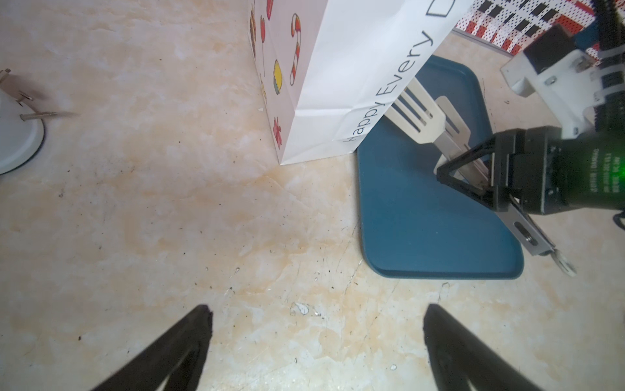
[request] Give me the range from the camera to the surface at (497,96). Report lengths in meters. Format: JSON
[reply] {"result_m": 0.462}
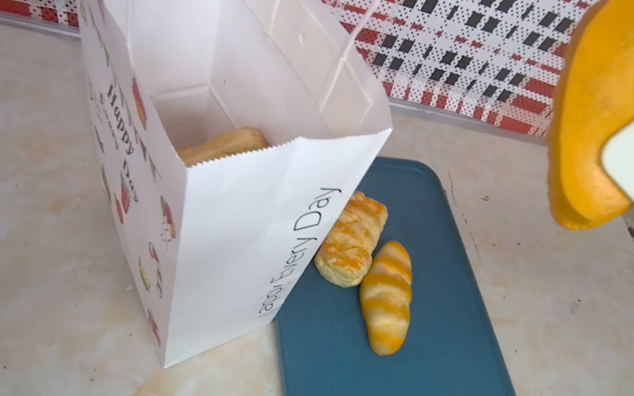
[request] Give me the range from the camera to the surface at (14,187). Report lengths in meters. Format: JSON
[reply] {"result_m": 0.414}
